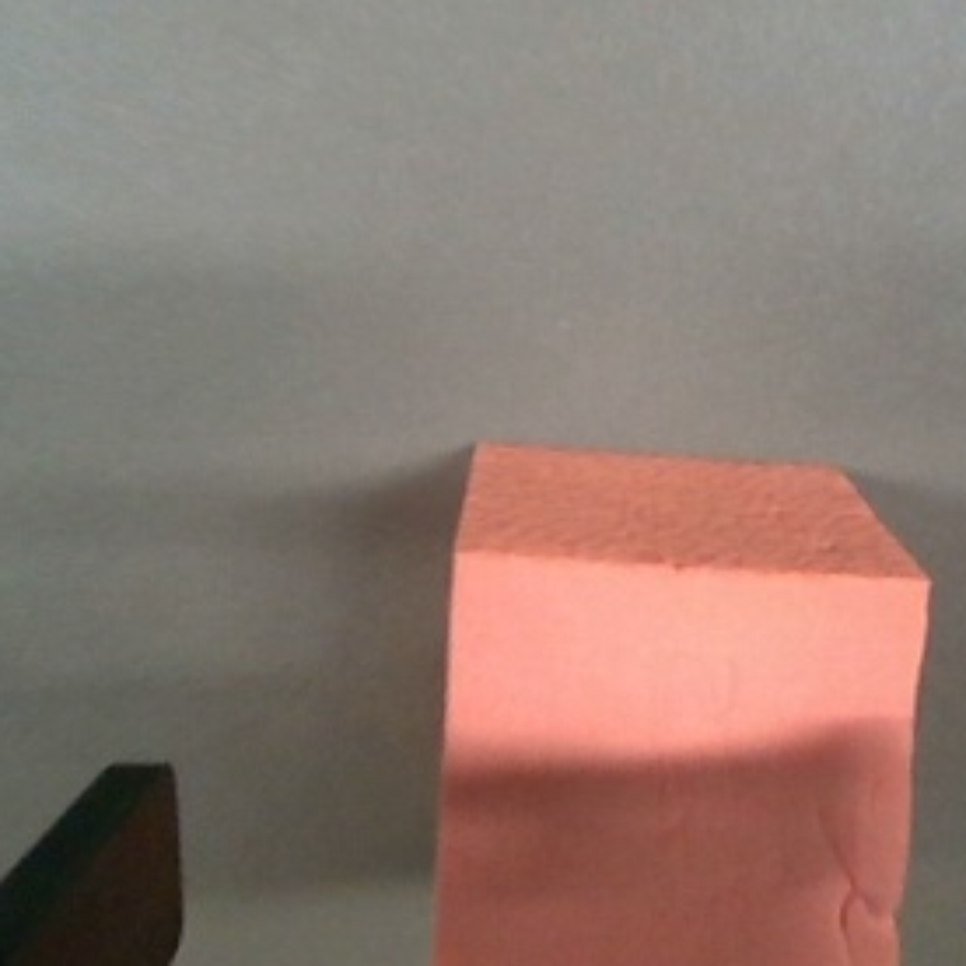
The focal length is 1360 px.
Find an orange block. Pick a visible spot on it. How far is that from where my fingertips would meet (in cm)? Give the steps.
Where the fingertips would meet: pixel (580, 853), depth ≈ 16.4 cm
Orange block: pixel (673, 743), depth ≈ 16.0 cm
Forward = object depth − fingertip depth = 16.0 − 16.4 = -0.4 cm
Right of the fingertips ≈ 1.1 cm
Down from the fingertips ≈ -1.5 cm
Straight-line distance = √(forward² + right² + down²) = √((-0.4)² + 1.1² + (-1.5)²) = 1.9 cm
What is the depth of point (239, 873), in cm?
22.2
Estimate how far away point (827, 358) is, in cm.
21.7
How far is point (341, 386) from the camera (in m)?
0.213
